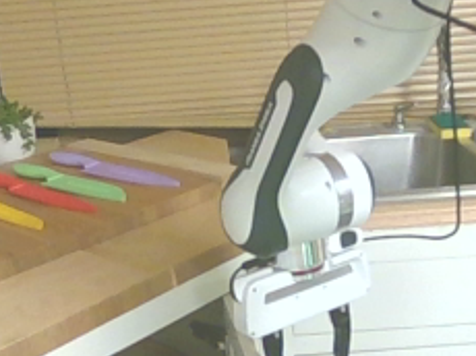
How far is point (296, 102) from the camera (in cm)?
77.5
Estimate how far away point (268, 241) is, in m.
0.875
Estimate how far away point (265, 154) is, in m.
0.829
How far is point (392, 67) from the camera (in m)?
0.750
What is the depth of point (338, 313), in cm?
109.0
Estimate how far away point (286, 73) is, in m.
0.780
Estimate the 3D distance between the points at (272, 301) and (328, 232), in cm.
14.7
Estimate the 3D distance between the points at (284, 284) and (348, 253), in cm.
9.7
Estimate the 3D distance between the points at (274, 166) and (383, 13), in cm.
18.8
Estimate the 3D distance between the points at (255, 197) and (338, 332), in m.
0.316
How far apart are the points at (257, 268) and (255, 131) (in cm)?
23.6
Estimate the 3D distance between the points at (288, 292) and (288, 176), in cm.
24.0
